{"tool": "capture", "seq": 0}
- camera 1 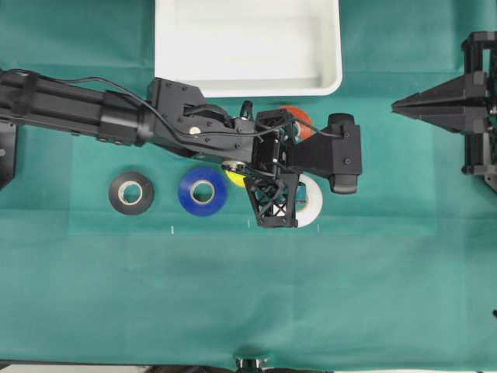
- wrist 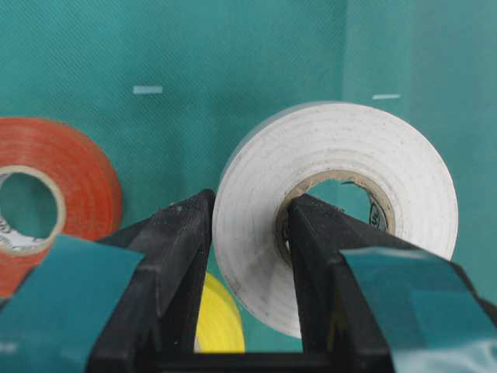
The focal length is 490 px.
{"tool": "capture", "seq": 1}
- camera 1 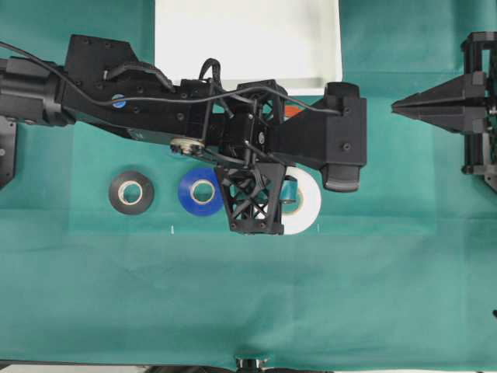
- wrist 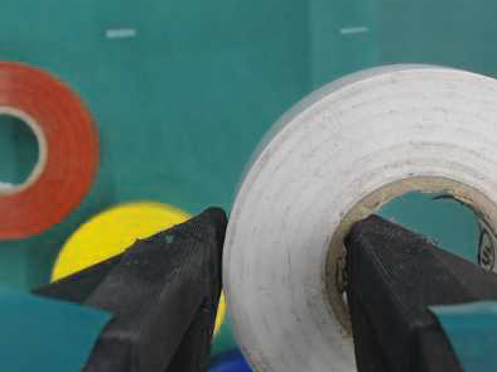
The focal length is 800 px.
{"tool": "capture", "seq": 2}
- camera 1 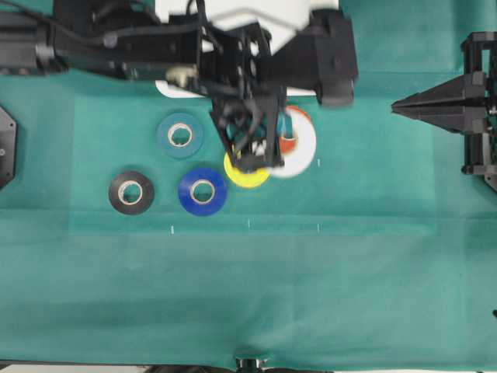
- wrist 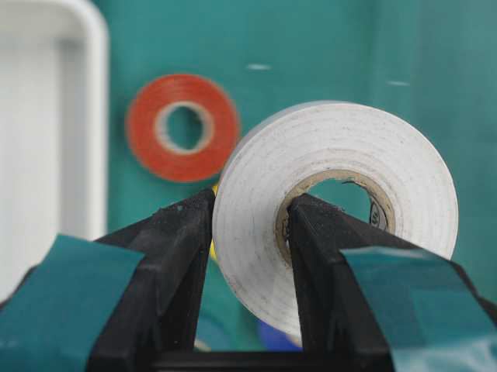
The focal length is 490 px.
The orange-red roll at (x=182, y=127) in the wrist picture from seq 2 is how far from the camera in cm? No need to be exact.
The camera sees the orange-red roll at (x=182, y=127) in the wrist picture from seq 2 at a depth of 36 centimetres.

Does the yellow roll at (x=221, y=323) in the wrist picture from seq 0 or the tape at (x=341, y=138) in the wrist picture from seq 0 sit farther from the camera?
From the camera's viewpoint, the farther of the yellow roll at (x=221, y=323) in the wrist picture from seq 0 and the tape at (x=341, y=138) in the wrist picture from seq 0 is the yellow roll.

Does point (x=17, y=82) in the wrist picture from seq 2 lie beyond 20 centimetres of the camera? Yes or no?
yes

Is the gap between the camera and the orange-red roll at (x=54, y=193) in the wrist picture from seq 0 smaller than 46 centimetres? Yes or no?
yes

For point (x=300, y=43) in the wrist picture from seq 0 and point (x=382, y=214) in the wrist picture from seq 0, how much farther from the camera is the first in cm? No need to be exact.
The distance from the camera to point (x=300, y=43) in the wrist picture from seq 0 exceeds that to point (x=382, y=214) in the wrist picture from seq 0 by 6 centimetres.

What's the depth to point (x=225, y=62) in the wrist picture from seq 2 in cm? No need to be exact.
The distance from the camera to point (x=225, y=62) in the wrist picture from seq 2 comes out to 36 centimetres.

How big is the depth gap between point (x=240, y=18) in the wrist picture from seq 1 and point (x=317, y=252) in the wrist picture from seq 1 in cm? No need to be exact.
The additional distance from the camera to point (x=240, y=18) in the wrist picture from seq 1, beyond point (x=317, y=252) in the wrist picture from seq 1, is 21 centimetres.

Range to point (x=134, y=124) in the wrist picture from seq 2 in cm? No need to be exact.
The depth of point (x=134, y=124) in the wrist picture from seq 2 is 34 centimetres.

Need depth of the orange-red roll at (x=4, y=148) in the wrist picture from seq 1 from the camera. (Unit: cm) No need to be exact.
Looking through the camera, the orange-red roll at (x=4, y=148) in the wrist picture from seq 1 is about 36 centimetres away.

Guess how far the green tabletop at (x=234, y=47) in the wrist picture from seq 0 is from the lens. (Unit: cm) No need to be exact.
The depth of the green tabletop at (x=234, y=47) in the wrist picture from seq 0 is 21 centimetres.

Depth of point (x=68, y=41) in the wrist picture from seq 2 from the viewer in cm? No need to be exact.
Point (x=68, y=41) in the wrist picture from seq 2 has a depth from the camera of 36 centimetres.

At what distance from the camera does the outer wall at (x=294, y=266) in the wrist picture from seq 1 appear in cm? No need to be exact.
Along the camera's viewing axis, the outer wall at (x=294, y=266) in the wrist picture from seq 1 is 15 centimetres out.

